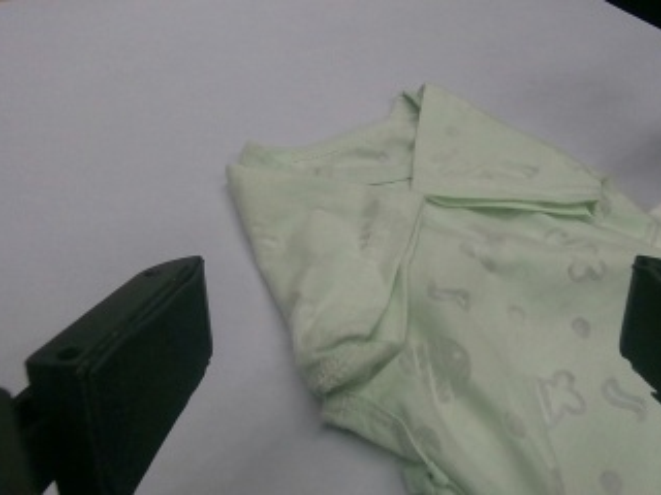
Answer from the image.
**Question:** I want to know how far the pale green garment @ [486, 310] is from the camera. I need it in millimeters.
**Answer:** approximately 173 mm

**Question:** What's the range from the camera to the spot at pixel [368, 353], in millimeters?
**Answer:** approximately 148 mm

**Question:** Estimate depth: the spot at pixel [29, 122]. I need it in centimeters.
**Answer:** approximately 22.8 cm

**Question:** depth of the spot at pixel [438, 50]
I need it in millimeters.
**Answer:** approximately 321 mm

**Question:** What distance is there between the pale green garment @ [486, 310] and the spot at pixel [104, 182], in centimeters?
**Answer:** approximately 17.5 cm

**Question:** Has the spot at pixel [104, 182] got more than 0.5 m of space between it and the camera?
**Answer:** no

